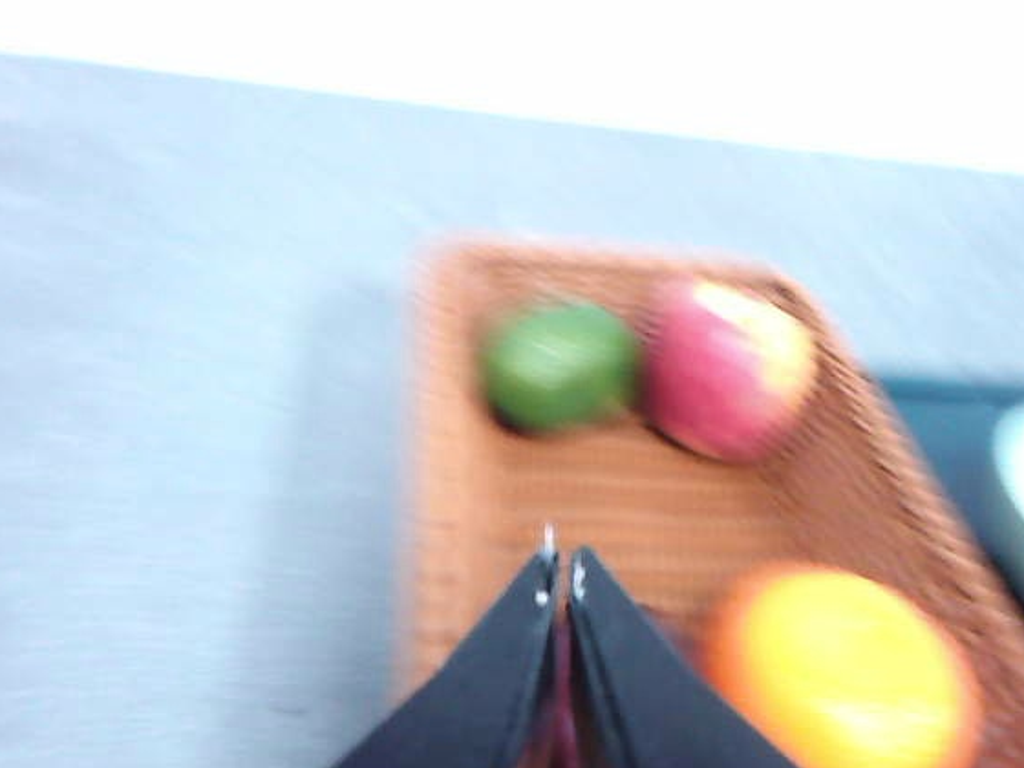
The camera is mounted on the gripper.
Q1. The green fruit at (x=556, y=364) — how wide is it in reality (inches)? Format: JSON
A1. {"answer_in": 2.8}

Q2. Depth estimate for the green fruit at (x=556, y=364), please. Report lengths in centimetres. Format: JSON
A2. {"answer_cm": 35.2}

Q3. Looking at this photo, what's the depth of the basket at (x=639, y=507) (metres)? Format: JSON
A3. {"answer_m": 0.360}

